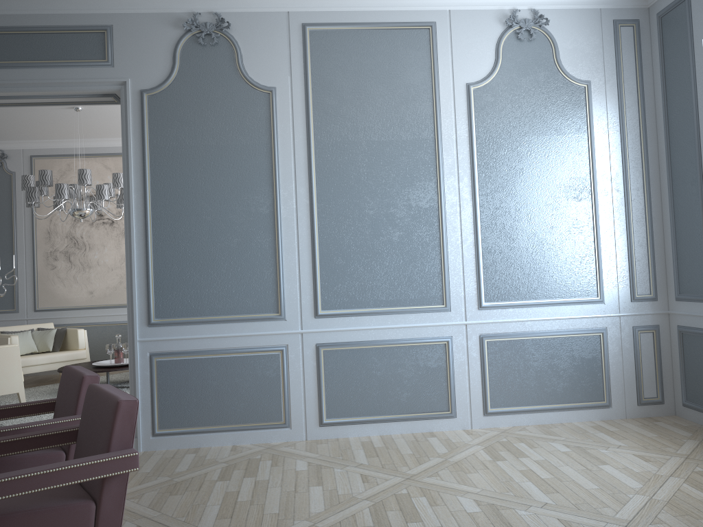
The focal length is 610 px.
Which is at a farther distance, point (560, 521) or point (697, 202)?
point (697, 202)

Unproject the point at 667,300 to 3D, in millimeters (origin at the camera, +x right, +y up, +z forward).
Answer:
(2042, -310, 3932)

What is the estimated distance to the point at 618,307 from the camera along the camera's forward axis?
3.91 meters

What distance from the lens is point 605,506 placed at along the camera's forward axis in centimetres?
248

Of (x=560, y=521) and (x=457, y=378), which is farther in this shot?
(x=457, y=378)

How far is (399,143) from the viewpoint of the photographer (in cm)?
383

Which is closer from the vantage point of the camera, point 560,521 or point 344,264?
point 560,521

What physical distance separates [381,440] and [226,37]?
2.63 m

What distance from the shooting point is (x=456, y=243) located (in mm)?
3836

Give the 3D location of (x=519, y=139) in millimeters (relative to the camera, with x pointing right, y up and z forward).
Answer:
(1074, 725, 3895)

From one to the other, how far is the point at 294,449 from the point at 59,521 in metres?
1.82

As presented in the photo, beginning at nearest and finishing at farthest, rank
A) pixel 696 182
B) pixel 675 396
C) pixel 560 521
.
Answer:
pixel 560 521 → pixel 696 182 → pixel 675 396

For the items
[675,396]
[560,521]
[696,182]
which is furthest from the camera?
[675,396]

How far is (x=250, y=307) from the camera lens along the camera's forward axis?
3.72 metres

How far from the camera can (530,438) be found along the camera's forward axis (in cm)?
354

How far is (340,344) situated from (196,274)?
977 mm

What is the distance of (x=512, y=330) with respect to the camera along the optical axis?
151 inches

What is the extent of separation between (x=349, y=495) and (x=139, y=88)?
8.68ft

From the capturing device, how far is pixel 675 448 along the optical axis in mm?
3215

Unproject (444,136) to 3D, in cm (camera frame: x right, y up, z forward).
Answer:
(59, 74, 386)

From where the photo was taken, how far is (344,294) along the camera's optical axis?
12.4 feet

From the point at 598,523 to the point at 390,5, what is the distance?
310 centimetres

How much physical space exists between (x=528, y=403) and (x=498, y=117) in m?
1.82
